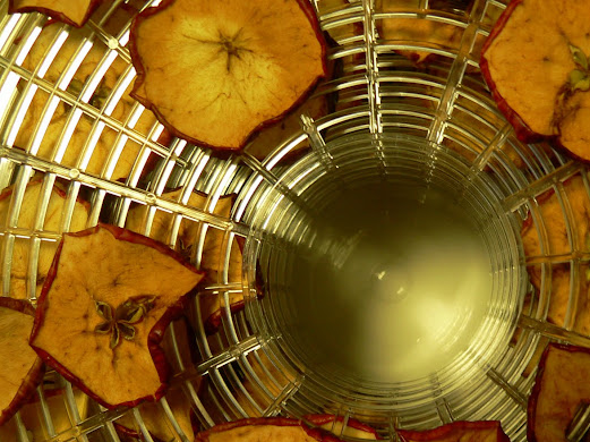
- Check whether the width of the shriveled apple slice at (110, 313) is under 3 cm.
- no
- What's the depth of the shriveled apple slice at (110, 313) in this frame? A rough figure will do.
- Around 25 cm.
